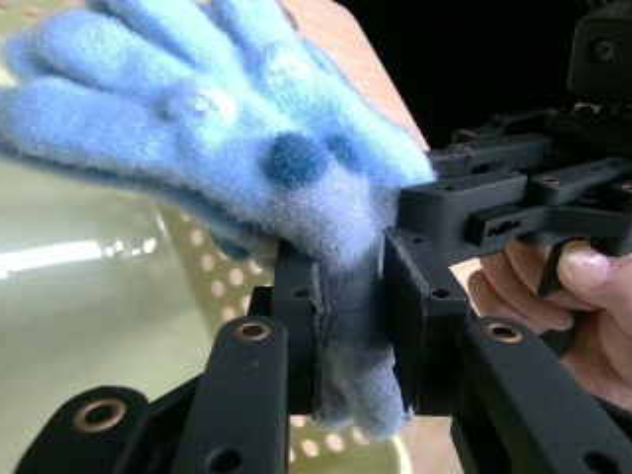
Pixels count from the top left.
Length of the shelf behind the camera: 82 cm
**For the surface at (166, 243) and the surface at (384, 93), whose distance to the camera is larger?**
the surface at (384, 93)

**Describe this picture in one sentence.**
A black hand-held gripper pinches a fuzzy blue plush-like item above a pale green basket with holes, with a person's hand visible on the right.

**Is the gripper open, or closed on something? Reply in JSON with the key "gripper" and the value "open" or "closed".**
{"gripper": "closed"}

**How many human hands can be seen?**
Just one

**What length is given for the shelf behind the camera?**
The shelf is given as 82 cm long.

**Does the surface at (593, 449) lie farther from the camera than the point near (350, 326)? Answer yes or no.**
no

